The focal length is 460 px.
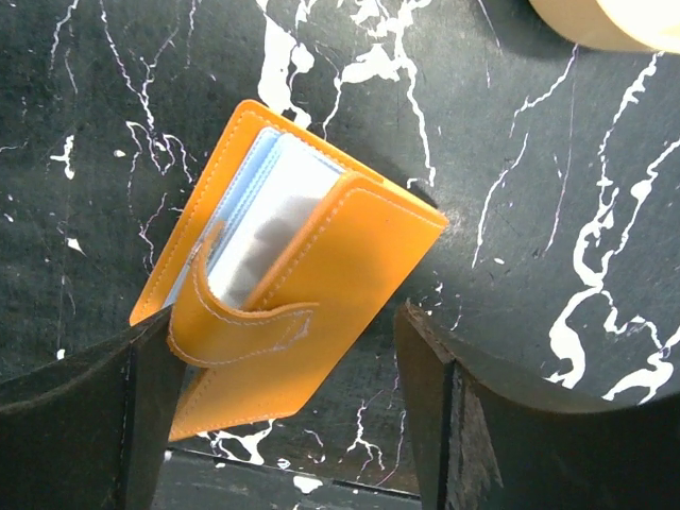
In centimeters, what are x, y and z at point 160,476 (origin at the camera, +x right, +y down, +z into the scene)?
(-3.9, 4.8, 9.6)

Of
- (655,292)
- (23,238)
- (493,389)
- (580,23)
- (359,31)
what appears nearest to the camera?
(493,389)

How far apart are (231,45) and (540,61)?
0.104m

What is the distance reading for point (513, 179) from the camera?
6.89 inches

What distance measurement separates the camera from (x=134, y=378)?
0.283ft

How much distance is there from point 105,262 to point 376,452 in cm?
15.3

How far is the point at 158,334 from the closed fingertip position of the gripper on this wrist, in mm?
47

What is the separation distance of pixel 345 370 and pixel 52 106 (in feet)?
0.507

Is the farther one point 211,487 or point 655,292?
point 211,487

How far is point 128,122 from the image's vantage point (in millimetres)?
159

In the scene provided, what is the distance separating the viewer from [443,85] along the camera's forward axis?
0.526 ft

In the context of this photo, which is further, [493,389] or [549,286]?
[549,286]

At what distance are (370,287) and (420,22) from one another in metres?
0.088

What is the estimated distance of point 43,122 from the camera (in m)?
0.157

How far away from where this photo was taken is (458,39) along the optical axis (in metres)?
0.155

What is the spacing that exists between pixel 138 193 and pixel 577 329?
0.189m

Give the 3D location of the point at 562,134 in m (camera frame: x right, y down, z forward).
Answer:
(0.080, -0.043, 0.169)

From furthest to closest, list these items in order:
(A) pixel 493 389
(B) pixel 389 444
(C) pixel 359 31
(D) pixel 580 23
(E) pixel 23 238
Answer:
(B) pixel 389 444
(E) pixel 23 238
(C) pixel 359 31
(D) pixel 580 23
(A) pixel 493 389

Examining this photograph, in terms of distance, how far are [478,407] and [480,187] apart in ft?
0.415

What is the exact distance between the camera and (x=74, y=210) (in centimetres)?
17.0

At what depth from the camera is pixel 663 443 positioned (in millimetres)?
34

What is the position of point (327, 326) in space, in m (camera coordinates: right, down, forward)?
(-0.004, 0.023, 0.151)

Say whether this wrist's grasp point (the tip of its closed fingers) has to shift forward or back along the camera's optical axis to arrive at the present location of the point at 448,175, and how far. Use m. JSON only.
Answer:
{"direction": "forward", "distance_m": 0.025}

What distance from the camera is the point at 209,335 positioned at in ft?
0.389

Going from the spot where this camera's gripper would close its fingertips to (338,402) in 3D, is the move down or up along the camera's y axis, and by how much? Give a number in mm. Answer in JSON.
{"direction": "down", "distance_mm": 49}

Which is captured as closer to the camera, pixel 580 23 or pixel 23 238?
pixel 580 23

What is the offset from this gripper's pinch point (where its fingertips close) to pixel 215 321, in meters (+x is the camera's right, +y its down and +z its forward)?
(-0.016, -0.002, -0.031)
